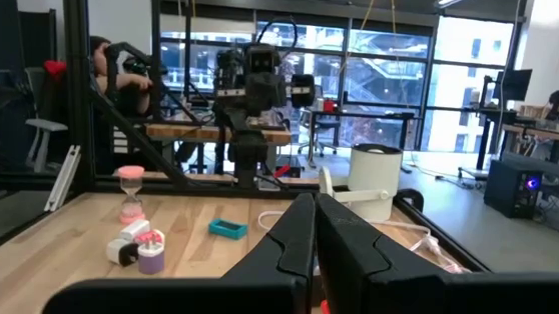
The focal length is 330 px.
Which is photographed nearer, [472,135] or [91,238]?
[91,238]

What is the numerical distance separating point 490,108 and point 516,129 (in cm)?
43.3

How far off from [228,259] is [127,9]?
2772 mm

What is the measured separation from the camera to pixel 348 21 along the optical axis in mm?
4409

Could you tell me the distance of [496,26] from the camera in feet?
14.773

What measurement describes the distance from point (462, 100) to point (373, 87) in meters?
1.376

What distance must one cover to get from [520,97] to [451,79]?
134.8 centimetres

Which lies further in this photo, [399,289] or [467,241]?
[467,241]

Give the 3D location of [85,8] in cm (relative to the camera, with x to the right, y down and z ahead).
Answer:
(-39.7, -30.5, 67.2)

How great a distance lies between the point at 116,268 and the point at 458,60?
5.239 m

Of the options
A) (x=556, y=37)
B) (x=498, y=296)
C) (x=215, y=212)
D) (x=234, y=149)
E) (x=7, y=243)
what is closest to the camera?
(x=498, y=296)

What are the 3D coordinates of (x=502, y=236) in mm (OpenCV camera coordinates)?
(1790, 639, 2550)

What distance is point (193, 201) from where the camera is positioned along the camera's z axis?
726 mm

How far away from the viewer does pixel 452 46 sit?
14.948ft

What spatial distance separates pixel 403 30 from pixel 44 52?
4.205 meters

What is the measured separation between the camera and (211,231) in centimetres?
58.7

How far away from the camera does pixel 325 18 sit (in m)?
4.386

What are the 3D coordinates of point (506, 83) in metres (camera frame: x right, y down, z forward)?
(2.474, -0.803, 3.450)

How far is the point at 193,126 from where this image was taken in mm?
1777

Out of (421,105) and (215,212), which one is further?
(421,105)

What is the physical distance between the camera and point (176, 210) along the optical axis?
67.7 centimetres

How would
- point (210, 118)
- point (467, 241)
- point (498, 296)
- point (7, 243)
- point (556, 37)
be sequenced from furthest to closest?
point (556, 37)
point (467, 241)
point (210, 118)
point (7, 243)
point (498, 296)

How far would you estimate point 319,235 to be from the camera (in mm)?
93
